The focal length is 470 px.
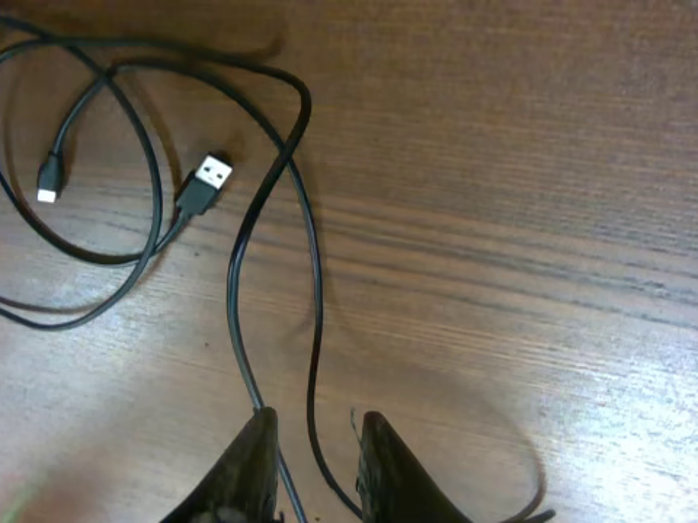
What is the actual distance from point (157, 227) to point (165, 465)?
0.165 meters

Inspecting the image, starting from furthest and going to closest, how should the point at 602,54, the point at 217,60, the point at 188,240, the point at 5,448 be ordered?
the point at 5,448, the point at 188,240, the point at 217,60, the point at 602,54

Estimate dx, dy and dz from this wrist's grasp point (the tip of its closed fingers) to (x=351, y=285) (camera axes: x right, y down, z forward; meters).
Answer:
(0.006, -0.024, 0.119)

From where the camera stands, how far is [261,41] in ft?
0.595

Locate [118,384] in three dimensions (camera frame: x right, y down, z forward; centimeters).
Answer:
(-13.8, 7.4, 27.4)

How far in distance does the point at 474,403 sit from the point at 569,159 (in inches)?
4.57

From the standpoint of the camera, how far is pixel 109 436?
0.295 m

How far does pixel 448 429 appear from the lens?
0.761 feet

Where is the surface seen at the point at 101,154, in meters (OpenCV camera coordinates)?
(-0.118, -0.051, 0.216)

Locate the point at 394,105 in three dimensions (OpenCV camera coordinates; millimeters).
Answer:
(17, -59, 180)

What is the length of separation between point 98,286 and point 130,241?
39 millimetres

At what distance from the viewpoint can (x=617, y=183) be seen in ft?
0.572

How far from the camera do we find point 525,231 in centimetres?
18.8

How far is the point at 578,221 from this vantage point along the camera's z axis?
18.2cm

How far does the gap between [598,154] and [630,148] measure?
10mm

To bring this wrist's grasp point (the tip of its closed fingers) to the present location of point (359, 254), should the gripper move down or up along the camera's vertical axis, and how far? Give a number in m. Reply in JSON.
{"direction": "up", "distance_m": 0.037}

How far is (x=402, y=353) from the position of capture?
221mm

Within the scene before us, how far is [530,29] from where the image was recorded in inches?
6.37

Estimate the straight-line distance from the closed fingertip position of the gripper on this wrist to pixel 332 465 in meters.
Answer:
0.182

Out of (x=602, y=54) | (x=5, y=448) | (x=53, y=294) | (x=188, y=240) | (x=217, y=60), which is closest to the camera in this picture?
(x=602, y=54)

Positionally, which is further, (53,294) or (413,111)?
(53,294)

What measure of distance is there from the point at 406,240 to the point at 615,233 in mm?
78

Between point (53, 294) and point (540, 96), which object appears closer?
point (540, 96)

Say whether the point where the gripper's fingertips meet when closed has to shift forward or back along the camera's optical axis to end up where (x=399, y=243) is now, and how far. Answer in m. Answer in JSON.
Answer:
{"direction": "forward", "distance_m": 0.106}

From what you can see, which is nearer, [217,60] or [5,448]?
[217,60]

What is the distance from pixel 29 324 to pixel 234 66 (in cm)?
20.4

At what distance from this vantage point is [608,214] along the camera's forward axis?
0.586ft
